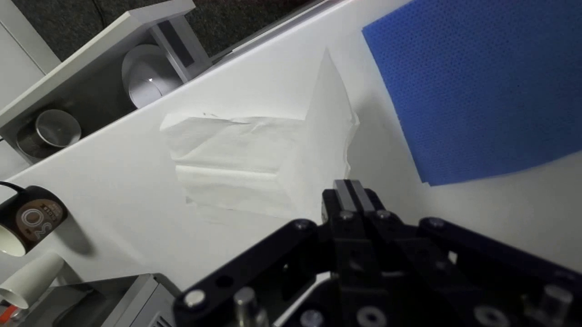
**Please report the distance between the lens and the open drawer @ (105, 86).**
The camera is 64.6 cm from the open drawer @ (105, 86).

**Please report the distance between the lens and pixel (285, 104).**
The camera is 34.3 cm from pixel (285, 104).

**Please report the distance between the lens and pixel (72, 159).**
The camera is 49.4 cm from pixel (72, 159).

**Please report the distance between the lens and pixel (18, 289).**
The camera is 61.2 cm from pixel (18, 289).

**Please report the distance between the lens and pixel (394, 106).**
The camera is 30.5 cm from pixel (394, 106).

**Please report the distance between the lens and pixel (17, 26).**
The camera is 141.3 cm from pixel (17, 26).

